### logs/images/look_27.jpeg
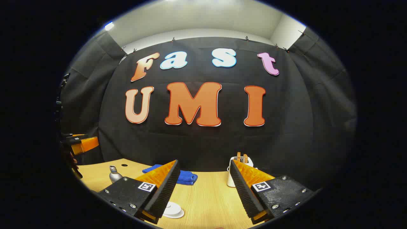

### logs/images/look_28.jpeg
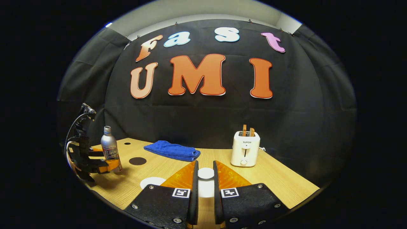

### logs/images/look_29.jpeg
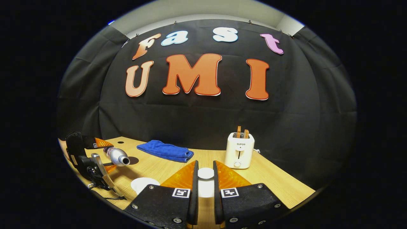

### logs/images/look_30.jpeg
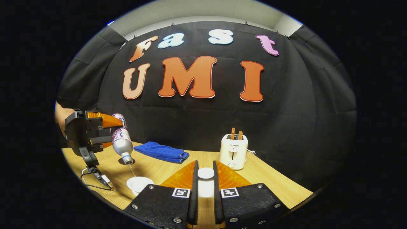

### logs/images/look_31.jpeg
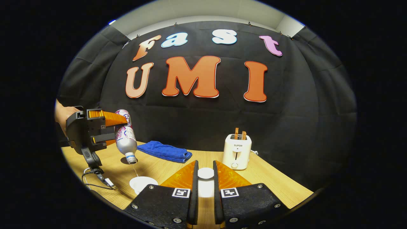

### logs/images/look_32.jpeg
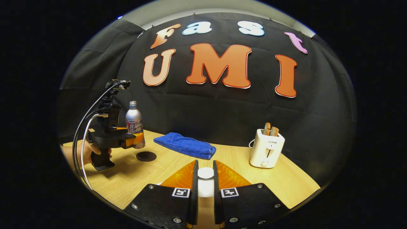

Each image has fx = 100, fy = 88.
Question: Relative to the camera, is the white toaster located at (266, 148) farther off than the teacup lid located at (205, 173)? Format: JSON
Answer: {"result": true}

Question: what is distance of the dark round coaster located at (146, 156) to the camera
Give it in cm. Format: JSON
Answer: {"result_cm": 36.4}

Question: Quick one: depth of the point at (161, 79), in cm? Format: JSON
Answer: {"result_cm": 57.6}

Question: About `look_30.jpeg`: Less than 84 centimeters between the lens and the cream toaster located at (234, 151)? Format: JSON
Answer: {"result": true}

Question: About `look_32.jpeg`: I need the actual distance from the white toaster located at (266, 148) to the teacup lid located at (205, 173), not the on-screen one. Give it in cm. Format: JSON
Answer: {"result_cm": 30.6}

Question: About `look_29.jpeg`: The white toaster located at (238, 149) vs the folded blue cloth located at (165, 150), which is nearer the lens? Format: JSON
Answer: {"result": "white toaster"}

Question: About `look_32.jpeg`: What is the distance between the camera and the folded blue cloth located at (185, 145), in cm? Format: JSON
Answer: {"result_cm": 49.8}

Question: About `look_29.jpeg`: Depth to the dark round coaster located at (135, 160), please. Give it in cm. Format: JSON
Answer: {"result_cm": 37.5}

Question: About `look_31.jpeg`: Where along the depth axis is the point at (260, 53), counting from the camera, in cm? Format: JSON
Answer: {"result_cm": 48.8}

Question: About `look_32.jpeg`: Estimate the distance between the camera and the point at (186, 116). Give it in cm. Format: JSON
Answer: {"result_cm": 59.7}

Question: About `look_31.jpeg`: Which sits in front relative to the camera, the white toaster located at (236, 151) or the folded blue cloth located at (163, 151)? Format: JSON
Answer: {"result": "white toaster"}

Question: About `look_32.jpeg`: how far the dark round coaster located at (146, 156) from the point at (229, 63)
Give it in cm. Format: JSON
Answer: {"result_cm": 66.2}

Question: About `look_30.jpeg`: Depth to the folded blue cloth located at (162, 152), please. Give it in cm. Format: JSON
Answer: {"result_cm": 51.6}

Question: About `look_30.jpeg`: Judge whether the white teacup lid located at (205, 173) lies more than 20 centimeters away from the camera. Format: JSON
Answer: {"result": false}

